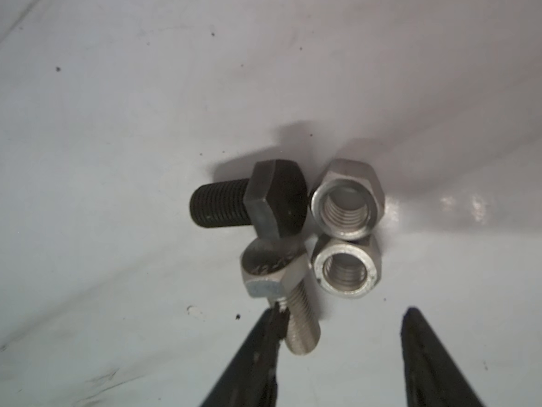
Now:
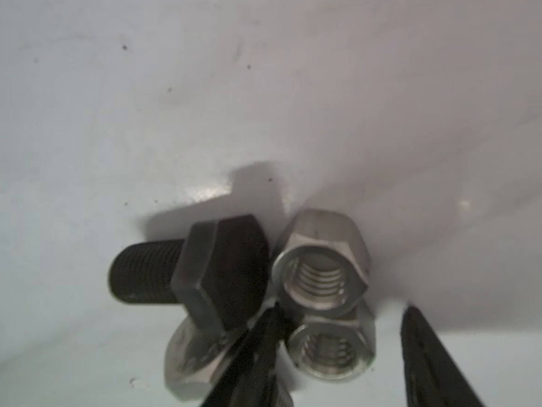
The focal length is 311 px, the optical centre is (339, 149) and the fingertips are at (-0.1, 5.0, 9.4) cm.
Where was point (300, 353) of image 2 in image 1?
[322, 271]
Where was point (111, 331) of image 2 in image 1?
[176, 263]
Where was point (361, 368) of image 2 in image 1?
[368, 287]
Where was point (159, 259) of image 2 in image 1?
[228, 192]
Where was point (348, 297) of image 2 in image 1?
[366, 225]
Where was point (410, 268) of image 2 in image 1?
[415, 209]
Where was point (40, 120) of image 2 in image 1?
[145, 88]
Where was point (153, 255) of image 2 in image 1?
[223, 189]
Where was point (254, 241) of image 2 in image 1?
[298, 180]
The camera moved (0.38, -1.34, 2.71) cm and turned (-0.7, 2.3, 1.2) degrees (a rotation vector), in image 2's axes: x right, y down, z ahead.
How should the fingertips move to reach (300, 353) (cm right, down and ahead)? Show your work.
Same point in image 1: (322, 271)
Lens distortion: small
Without the rotation = (322, 271) rotated by (0.7, -2.3, -1.2) degrees = (312, 267)
Disparity in y = 267 − 353 = -86 px
Pixels from centre = 267 − 149 = 118 px
Depth = (focal length × move down − pixels from centre × move ahead) ÷ disparity = (311 × (-1.34) − 118 × 2.71) ÷ (-86) = (-416.74 − 319.78) ÷ (-86) = -736.52 ÷ (-86) = 8.6 cm
Right of the camera ≈ -1.1 cm
Down from the camera ≈ 5.3 cm
From the fingertips = (right, down, depth) − fingertips = (-1.1, 5.3, 8.6) − (-0.1, 5.0, 9.4) = (-1.0, 0.3, -0.8) cm
If I closed now, would that point be between the fingertips? yes
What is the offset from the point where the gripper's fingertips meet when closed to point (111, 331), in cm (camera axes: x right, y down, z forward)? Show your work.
Same point in image 1: (176, 263)
Lens distortion: small
Without the rotation = (176, 263) rotated by (0.7, -2.3, -1.2) degrees = (163, 265)
Disparity in y = 265 − 331 = -66 px
Pixels from centre = 265 − 149 = 116 px
Depth = (focal length × move down − pixels from centre × move ahead) ÷ disparity = (311 × (-1.34) − 116 × 2.71) ÷ (-66) = (-416.74 − 314.36) ÷ (-66) = -731.1 ÷ (-66) = 11.1 cm
Right of the camera ≈ -8.2 cm
Down from the camera ≈ 6.1 cm
From the fingertips = (right, down, depth) − fingertips = (-8.2, 6.1, 11.1) − (-0.1, 5.0, 9.4) = (-8.1, 1.1, 1.7) cm
If I closed now, would that point be between the fingertips? no
